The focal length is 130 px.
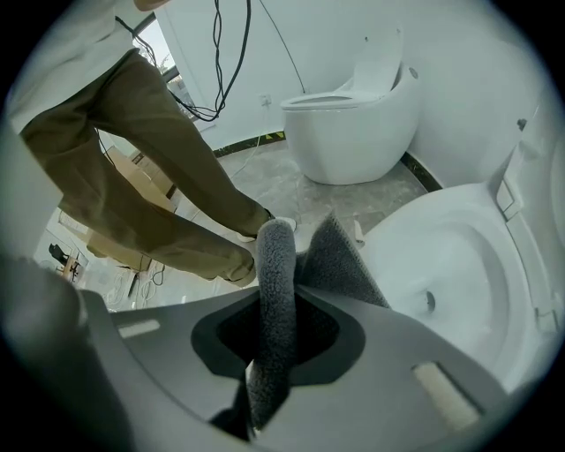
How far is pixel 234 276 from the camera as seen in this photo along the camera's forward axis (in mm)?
417

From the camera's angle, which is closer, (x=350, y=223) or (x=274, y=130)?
(x=350, y=223)

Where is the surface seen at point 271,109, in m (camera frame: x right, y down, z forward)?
(-0.100, -0.984, 0.962)

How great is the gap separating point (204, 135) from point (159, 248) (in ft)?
4.601

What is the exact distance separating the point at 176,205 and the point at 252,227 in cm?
101.5

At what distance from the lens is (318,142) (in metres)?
0.490

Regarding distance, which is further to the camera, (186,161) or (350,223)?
(350,223)

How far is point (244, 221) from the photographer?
470mm

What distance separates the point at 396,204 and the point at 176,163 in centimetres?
89.7

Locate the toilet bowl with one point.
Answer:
(458, 264)

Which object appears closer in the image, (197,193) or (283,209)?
(197,193)

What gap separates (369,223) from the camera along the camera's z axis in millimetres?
541

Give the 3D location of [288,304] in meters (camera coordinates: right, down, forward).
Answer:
(0.004, 0.057, 0.083)

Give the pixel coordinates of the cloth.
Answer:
[340,260]

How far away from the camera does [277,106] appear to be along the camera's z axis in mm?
938

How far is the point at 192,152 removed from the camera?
263mm

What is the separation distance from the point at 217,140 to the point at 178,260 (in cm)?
136.3

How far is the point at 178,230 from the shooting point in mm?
264

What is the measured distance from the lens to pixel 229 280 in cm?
43.2
